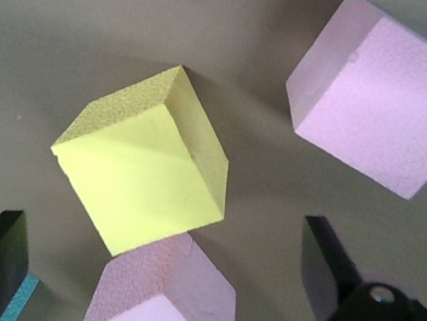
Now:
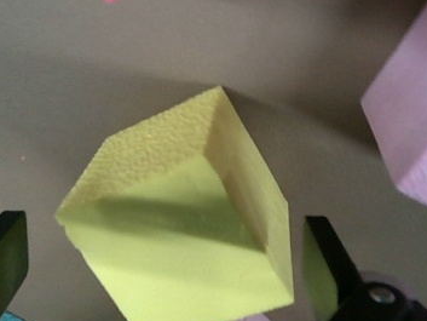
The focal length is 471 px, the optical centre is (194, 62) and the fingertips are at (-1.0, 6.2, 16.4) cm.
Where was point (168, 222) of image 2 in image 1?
[135, 154]
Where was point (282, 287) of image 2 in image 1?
[216, 208]
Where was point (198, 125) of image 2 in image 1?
[162, 88]
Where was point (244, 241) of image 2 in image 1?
[190, 171]
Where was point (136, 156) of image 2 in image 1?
[113, 110]
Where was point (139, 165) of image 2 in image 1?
[116, 114]
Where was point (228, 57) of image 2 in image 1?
[187, 43]
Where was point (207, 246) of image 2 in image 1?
[162, 175]
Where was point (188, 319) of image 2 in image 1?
[146, 231]
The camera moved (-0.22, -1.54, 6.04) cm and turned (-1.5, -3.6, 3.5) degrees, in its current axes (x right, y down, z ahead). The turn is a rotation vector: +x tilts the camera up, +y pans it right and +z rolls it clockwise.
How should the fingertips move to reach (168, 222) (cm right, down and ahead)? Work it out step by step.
Match in image 1: (135, 154)
Lens distortion: small
Corrected for the turn = (135, 154) rotated by (1.5, 3.6, -3.5) degrees = (170, 143)
Disparity in y = 143 - 222 = -79 px
Pixels from centre = 143 - 62 = 81 px
Depth = (focal length × move down - pixels from centre × move ahead) / disparity = (471 × (-1.54) - 81 × 6.04) / (-79) = (-725.34 - 489.24) / (-79) = -1214.58 / (-79) = 15.4 cm
Right of the camera = (x - centre x) × depth / focal length = (168 - 194) × 15.4 / 471 = -0.9 cm
Down from the camera = (y - centre y) × depth / focal length = (222 - 62) × 15.4 / 471 = 5.2 cm
Offset = (right, down, depth) - fingertips = (-0.9, 5.2, 15.4) - (-1.0, 6.2, 16.4) = (0.1, -1.0, -1.0) cm
Is that point where the fingertips would close? maybe
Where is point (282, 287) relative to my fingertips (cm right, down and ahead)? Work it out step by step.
Match in image 1: (216, 208)
Lens distortion: small
Corrected for the turn = (216, 208) rotated by (1.5, 3.6, -3.5) degrees = (254, 193)
Disparity in y = 193 - 287 = -94 px
Pixels from centre = 193 - 62 = 131 px
Depth = (focal length × move down - pixels from centre × move ahead) / disparity = (471 × (-1.54) - 131 × 6.04) / (-94) = (-725.34 - 791.24) / (-94) = -1516.58 / (-94) = 16.1 cm
Right of the camera = (x - centre x) × depth / focal length = (282 - 194) × 16.1 / 471 = 3.0 cm
Down from the camera = (y - centre y) × depth / focal length = (287 - 62) × 16.1 / 471 = 7.7 cm
Offset = (right, down, depth) - fingertips = (3.0, 7.7, 16.1) - (-1.0, 6.2, 16.4) = (4.0, 1.5, -0.3) cm
Is that point where the fingertips would close? maybe
